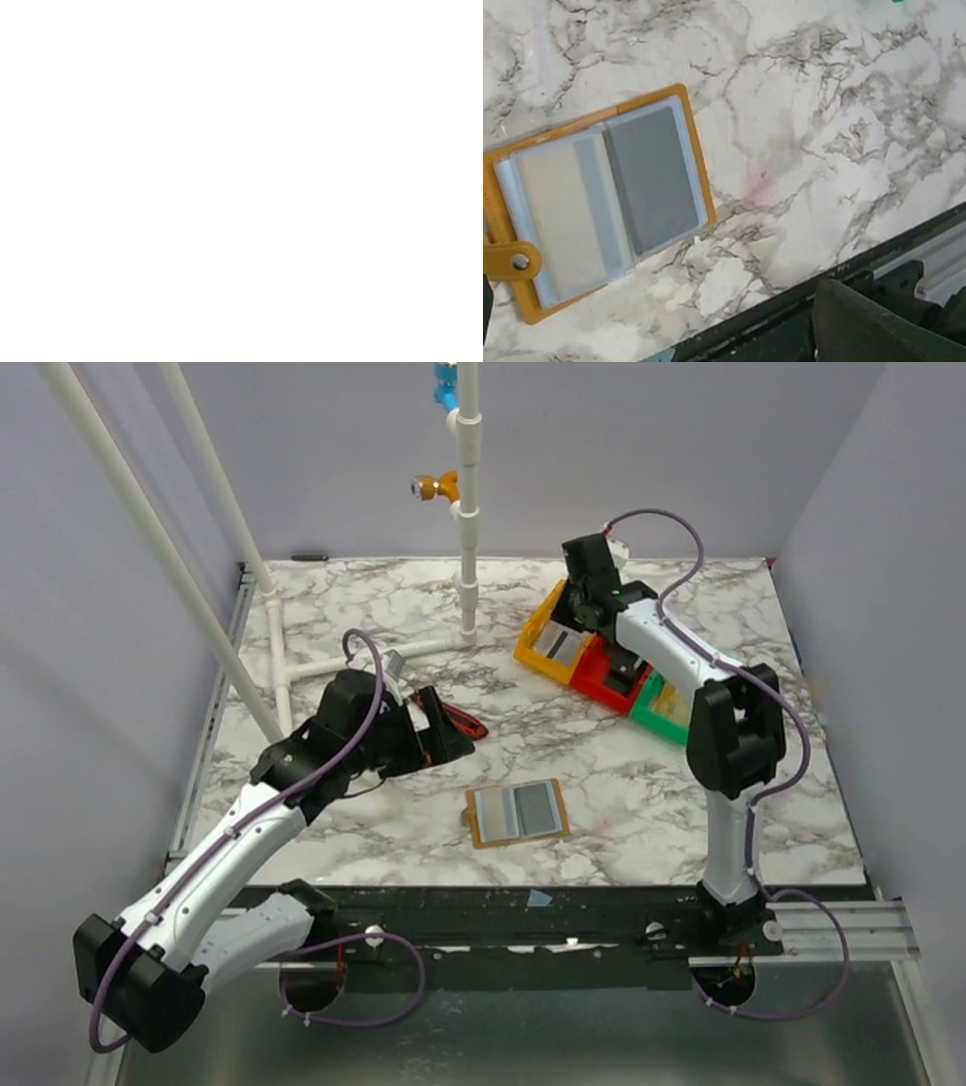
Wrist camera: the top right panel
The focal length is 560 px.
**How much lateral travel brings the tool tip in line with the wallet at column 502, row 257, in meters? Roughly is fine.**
left by 0.08 meters

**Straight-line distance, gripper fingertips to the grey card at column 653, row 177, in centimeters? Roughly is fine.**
22 centimeters

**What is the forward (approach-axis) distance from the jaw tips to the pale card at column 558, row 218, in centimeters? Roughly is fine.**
13 centimeters

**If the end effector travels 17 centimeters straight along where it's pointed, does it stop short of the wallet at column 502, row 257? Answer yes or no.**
no

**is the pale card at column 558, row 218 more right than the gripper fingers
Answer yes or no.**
no

